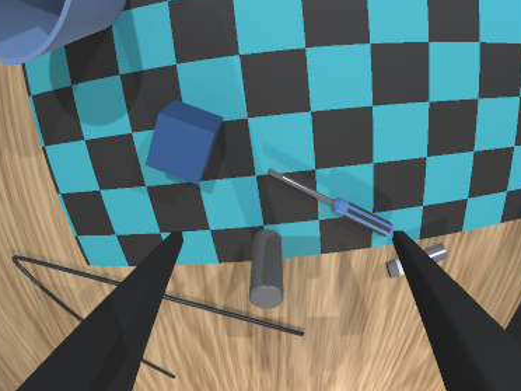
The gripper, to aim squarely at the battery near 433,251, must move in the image down.
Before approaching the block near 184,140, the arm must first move 57 millimetres left and 2 millimetres up.
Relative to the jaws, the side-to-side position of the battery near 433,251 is 116 millimetres right.
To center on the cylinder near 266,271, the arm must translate left.
